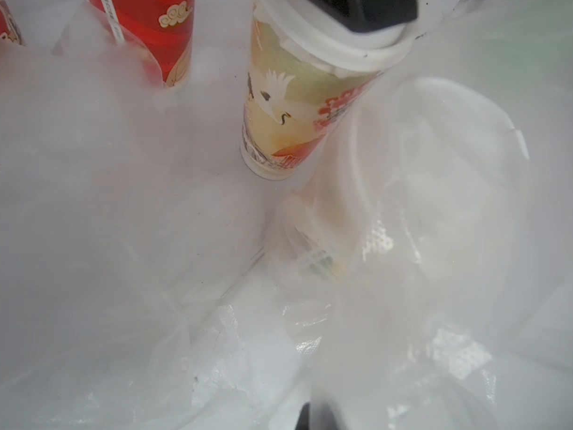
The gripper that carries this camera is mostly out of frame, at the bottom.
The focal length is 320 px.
(1) The bagged cup at <316, 65> — how far ahead of the fingertips along the approach axis? Report lengths in millimeters. Roughly is fine.
Solution: 91
(2) Gripper pointing at the bagged cup at <316, 65> with under 50 mm of offset from its axis? (Y/N)
Solution: N
